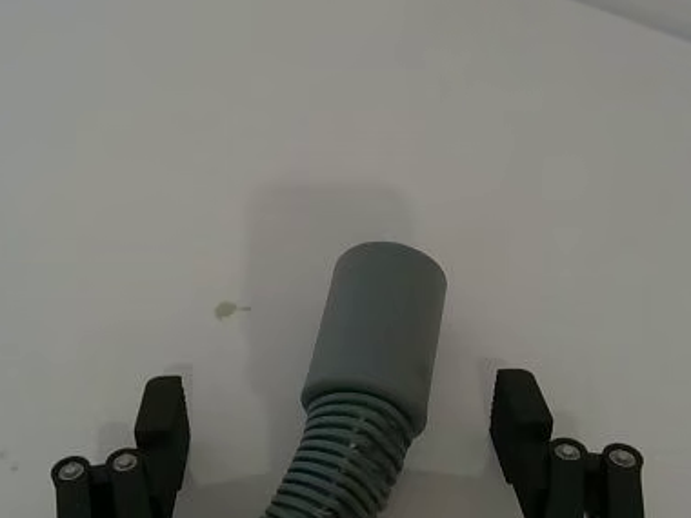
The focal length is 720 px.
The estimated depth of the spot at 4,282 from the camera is 0.19 meters.
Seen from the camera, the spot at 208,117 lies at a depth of 0.23 meters.
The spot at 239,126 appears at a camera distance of 0.23 meters.
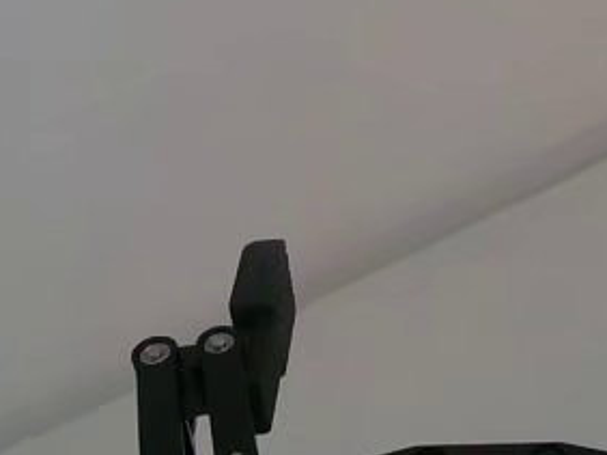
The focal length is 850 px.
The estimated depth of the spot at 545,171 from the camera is 0.44 meters.
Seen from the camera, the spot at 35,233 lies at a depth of 0.38 meters.
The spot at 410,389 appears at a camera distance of 0.34 meters.
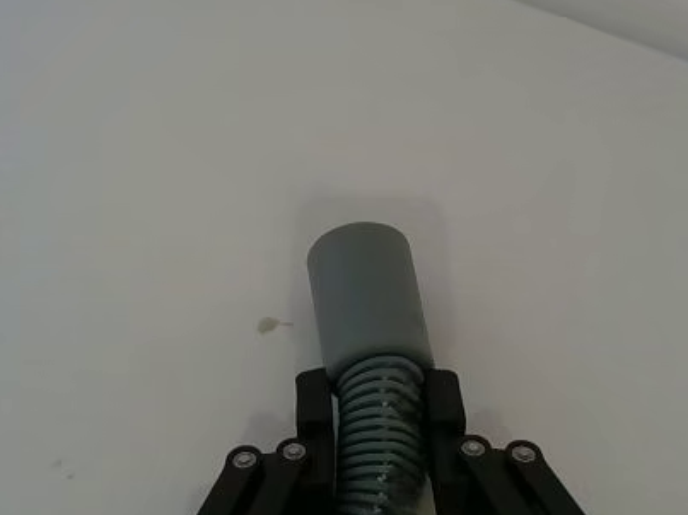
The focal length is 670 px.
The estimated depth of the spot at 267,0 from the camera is 0.28 meters.
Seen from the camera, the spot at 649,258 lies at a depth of 0.20 meters.
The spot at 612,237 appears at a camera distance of 0.21 meters.
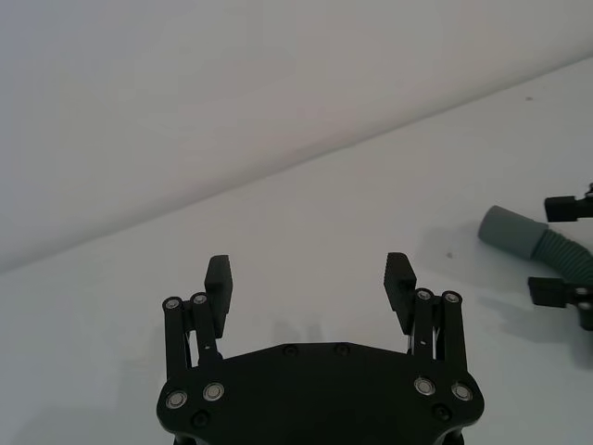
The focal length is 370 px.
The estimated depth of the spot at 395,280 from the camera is 0.15 meters.
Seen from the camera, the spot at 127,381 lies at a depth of 0.24 meters.
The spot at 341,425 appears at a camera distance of 0.09 meters.
